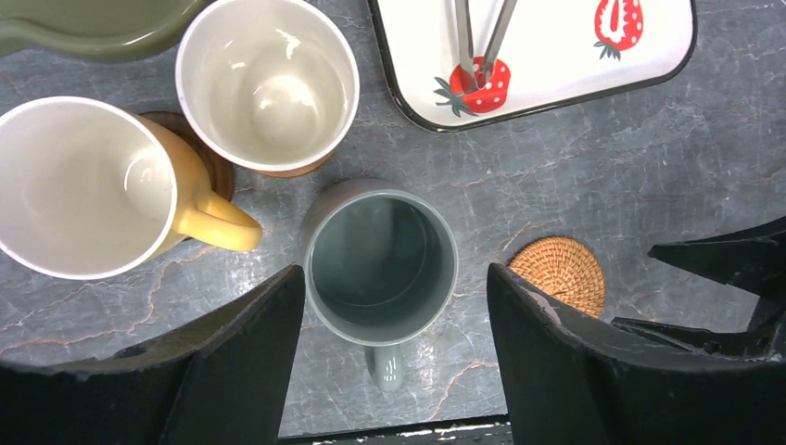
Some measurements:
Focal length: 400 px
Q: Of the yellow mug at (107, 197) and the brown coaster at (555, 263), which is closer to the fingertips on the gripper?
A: The yellow mug
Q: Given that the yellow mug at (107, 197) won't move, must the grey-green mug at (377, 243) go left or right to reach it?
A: Left
